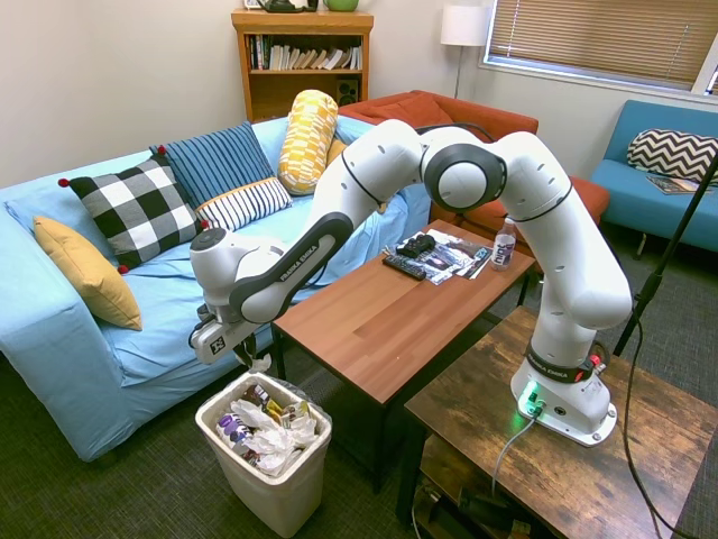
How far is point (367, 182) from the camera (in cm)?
71.1
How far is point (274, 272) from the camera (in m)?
0.734
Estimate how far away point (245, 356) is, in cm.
97.7
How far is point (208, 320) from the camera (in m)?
0.867
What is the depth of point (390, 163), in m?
0.699
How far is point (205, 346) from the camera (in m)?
0.866
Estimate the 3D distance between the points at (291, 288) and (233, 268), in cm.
13.9
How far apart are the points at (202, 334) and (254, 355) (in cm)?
16.7
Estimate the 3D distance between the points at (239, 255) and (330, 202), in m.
0.215
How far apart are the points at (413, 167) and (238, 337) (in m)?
0.504
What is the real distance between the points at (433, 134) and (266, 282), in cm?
37.4
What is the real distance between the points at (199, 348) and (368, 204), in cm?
43.9
